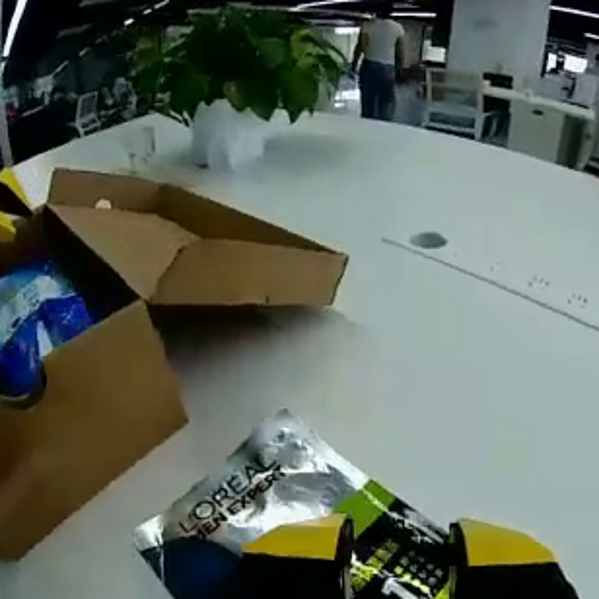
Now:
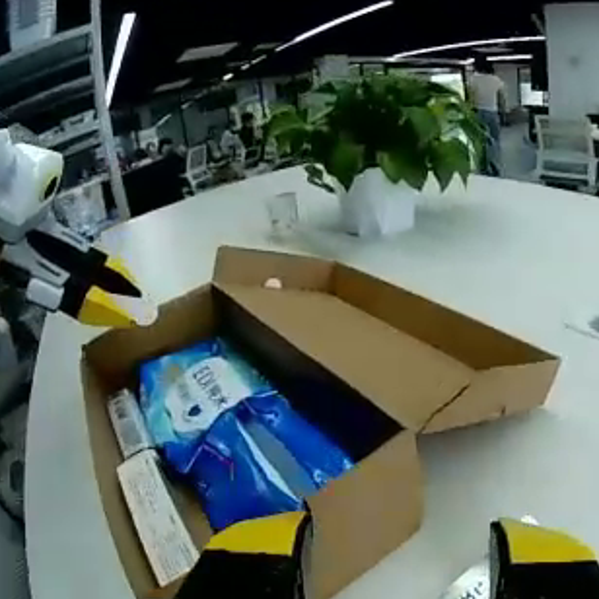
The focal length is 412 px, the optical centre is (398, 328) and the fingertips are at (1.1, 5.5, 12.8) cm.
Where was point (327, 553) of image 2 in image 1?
[66, 431]
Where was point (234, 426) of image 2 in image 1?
[34, 326]
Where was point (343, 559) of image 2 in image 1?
[96, 442]
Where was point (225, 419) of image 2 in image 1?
[29, 320]
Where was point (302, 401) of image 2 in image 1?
[94, 301]
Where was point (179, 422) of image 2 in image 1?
[4, 335]
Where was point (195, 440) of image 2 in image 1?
[6, 343]
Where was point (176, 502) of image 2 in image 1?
out of view
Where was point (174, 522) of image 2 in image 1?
out of view
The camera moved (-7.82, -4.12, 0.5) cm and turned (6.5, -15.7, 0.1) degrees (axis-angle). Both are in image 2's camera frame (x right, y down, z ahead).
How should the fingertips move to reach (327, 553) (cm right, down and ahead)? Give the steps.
Match in image 1: (66, 431)
Lens distortion: too large to triangulate
Estimated depth ≈ 17.8 cm
Right of the camera ≈ -3.5 cm
Down from the camera ≈ 11.0 cm
From the fingertips = (right, down, depth) − fingertips = (-3.5, 11.0, 17.8) − (1.1, 5.5, 12.8) = (-4.6, 5.5, 5.0) cm
Between the fingers? no
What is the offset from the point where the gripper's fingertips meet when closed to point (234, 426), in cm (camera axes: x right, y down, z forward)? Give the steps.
Match in image 1: (34, 326)
Lens distortion: too large to triangulate
Estimated depth ≈ 25.4 cm
Right of the camera ≈ -11.0 cm
Down from the camera ≈ 6.6 cm
From the fingertips = (right, down, depth) − fingertips = (-11.0, 6.6, 25.4) − (1.1, 5.5, 12.8) = (-12.1, 1.1, 12.6) cm
Between the fingers? no
